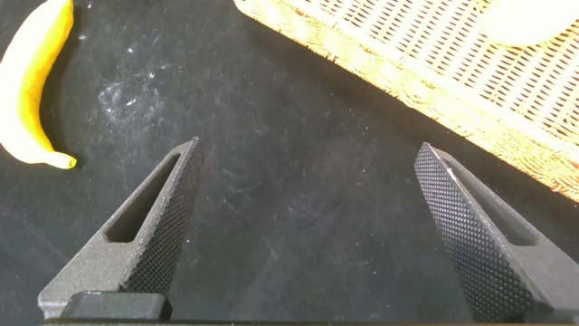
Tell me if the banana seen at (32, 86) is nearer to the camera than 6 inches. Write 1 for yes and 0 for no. 0
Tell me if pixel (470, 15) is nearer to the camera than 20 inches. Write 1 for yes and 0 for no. 1
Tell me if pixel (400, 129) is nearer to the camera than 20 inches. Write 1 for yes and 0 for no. 1
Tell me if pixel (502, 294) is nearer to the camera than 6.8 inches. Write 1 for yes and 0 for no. 1
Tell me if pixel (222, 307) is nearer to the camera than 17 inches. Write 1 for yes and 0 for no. 1
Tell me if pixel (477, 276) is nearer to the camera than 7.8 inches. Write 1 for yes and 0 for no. 1
